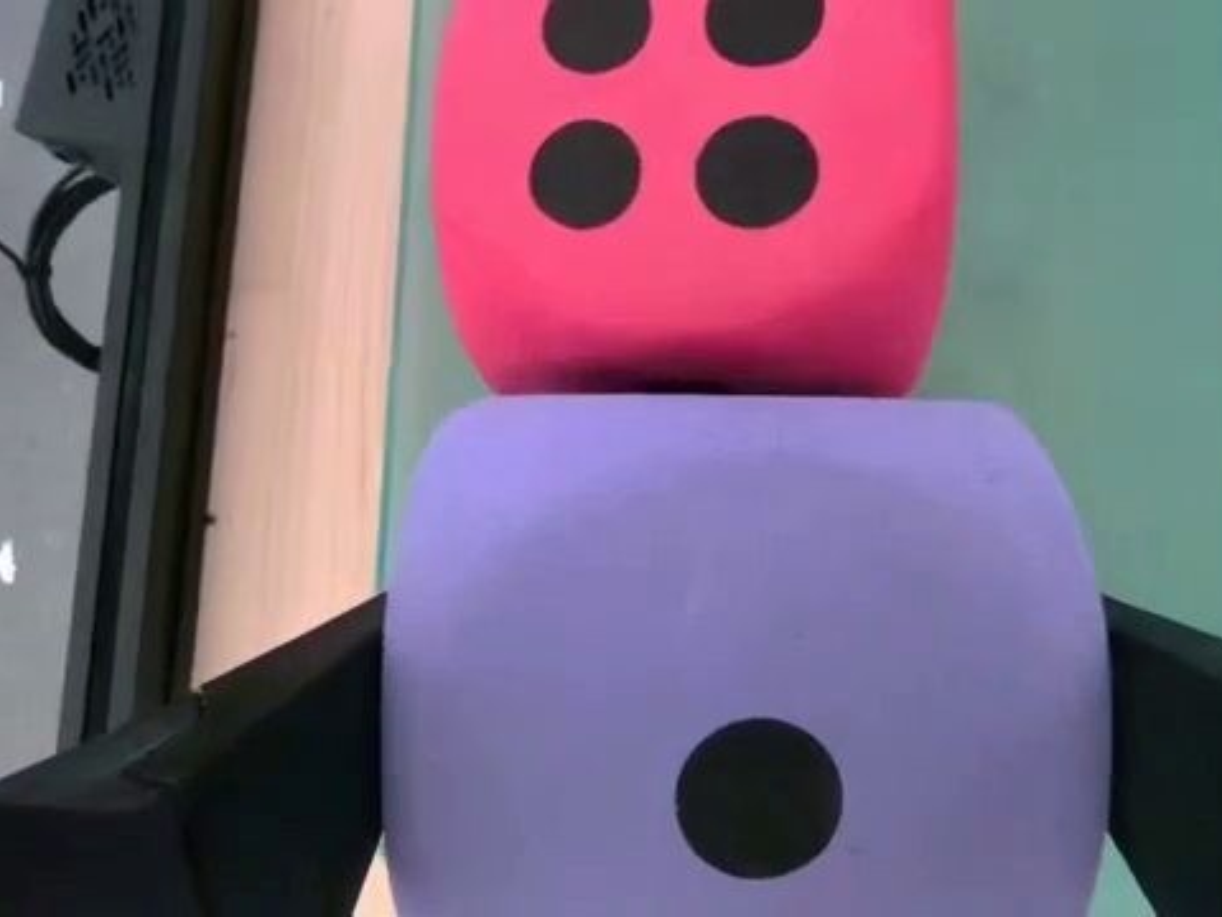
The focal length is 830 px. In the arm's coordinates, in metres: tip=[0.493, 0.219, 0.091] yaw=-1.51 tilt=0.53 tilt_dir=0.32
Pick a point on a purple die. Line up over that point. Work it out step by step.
Purple die: pixel (747, 668)
Going straight down, the gripper lands at: (729, 612)
Offset right in the picture ≈ 0.004 m
Offset up in the picture ≈ -0.004 m
Picture right, in the arm's axes = (cos(yaw), sin(yaw)) = (cos(-1.51), sin(-1.51)) = (0.061, -0.998)
Picture up, in the arm's axes = (-sin(yaw), cos(yaw)) = (0.998, 0.061)
Move = offset right · picture right + offset up · picture up = 0.004 · (0.061, -0.998) + (-0.004) · (0.998, 0.061) = (-0.004, -0.004) m
Target = tip + move = (0.493, 0.219) + (-0.004, -0.004) = (0.489, 0.215) m
Distance to move = √((-0.004)² + (-0.004)²) = 0.006 m
Lined up before the move (within 0.02 m)? 0.006 < 0.02, so yes
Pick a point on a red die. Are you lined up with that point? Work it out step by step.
Red die: pixel (696, 189)
Going straight down, the gripper lands at: (729, 612)
Offset right in the picture ≈ -0.003 m
Offset up in the picture ≈ 0.055 m
Picture right, in the arm's axes = (cos(yaw), sin(yaw)) = (cos(-1.51), sin(-1.51)) = (0.061, -0.998)
Picture up, in the arm's axes = (-sin(yaw), cos(yaw)) = (0.998, 0.061)
Move = offset right · picture right + offset up · picture up = -0.003 · (0.061, -0.998) + 0.055 · (0.998, 0.061) = (0.055, 0.006) m
Target = tip + move = (0.493, 0.219) + (0.055, 0.006) = (0.548, 0.225) m
Distance to move = √(0.055² + 0.006²) = 0.055 m
Lined up (within 0.02 m)? 0.055 ≥ 0.02, so no
